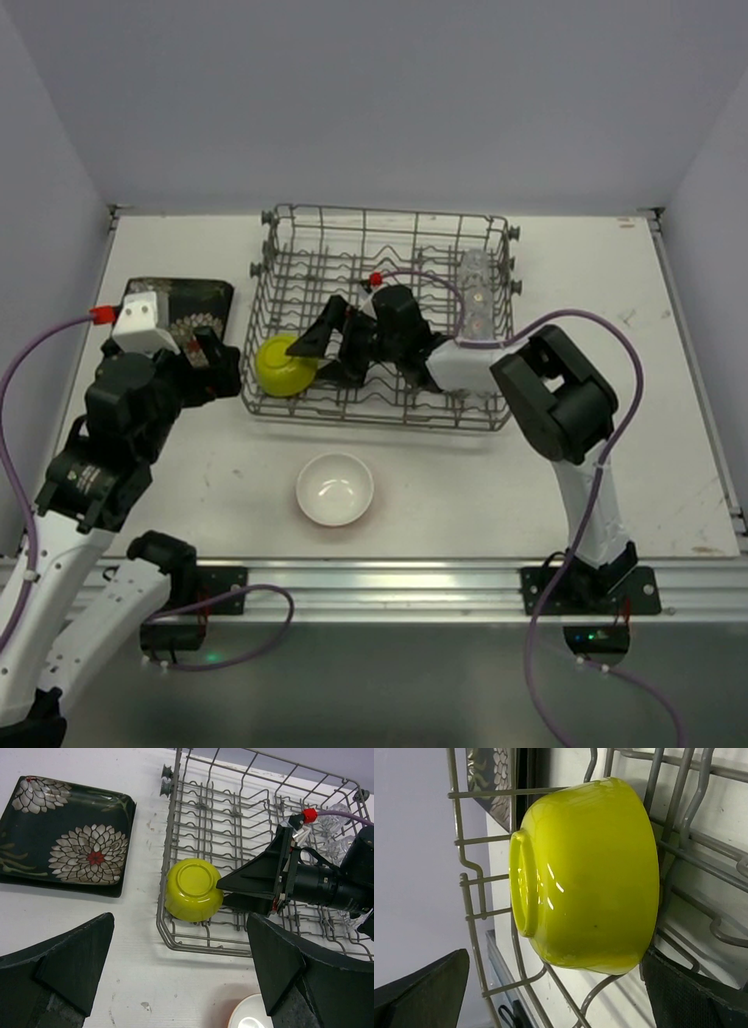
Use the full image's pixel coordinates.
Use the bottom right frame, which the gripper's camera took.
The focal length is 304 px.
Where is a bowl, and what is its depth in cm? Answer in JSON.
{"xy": [556, 960], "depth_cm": 14.4}
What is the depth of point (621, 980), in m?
0.228
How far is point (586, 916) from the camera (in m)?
0.128
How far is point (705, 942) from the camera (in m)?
0.147
